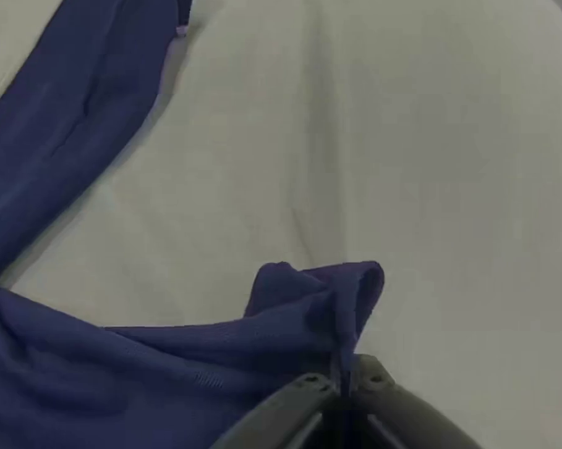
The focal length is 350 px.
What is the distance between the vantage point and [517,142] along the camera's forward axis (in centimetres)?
17.5

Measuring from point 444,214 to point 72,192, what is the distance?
181 millimetres

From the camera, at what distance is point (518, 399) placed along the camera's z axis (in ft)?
0.37

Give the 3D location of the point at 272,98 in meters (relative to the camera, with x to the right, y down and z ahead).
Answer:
(-0.006, -0.070, 0.190)

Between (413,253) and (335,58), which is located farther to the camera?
(335,58)

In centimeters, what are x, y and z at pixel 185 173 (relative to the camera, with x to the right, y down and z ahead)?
(-4.7, -2.4, 16.8)

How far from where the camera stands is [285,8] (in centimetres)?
23.6

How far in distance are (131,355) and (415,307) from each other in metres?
0.11

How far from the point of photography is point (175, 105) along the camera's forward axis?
18.7 centimetres

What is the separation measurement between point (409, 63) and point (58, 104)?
0.716ft

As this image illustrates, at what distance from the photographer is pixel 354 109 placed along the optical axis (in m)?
0.18

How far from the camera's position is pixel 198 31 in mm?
224

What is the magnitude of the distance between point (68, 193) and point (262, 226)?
99mm

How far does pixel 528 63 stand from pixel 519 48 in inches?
0.88

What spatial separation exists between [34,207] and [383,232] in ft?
0.55

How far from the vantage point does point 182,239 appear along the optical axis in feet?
0.50

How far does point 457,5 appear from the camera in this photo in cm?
25.2

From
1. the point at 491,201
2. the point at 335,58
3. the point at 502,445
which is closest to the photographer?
the point at 502,445

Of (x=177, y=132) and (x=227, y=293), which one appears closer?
(x=227, y=293)

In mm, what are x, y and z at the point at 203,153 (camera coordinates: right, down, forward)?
(-40, -35, 174)

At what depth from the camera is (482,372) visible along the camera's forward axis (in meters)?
0.12

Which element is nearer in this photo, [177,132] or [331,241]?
[331,241]

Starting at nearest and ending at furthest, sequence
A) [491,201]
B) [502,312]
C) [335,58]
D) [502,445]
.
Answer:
[502,445] < [502,312] < [491,201] < [335,58]
